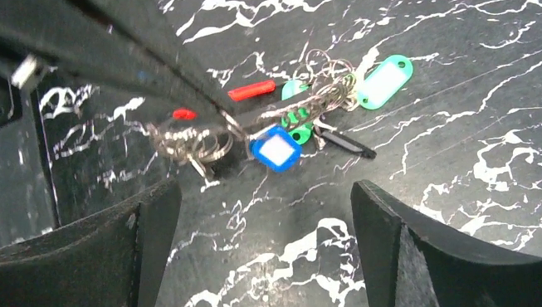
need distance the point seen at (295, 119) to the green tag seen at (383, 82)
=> 0.095 m
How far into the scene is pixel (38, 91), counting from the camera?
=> 0.338 m
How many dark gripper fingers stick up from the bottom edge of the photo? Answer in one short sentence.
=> There are two dark gripper fingers.
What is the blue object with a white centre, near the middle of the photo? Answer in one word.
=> Tag
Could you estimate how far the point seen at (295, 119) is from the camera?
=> 0.203 m
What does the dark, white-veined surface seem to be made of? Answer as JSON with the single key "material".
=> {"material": "marble"}
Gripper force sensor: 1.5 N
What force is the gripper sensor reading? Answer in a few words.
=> It reads 1.5 N
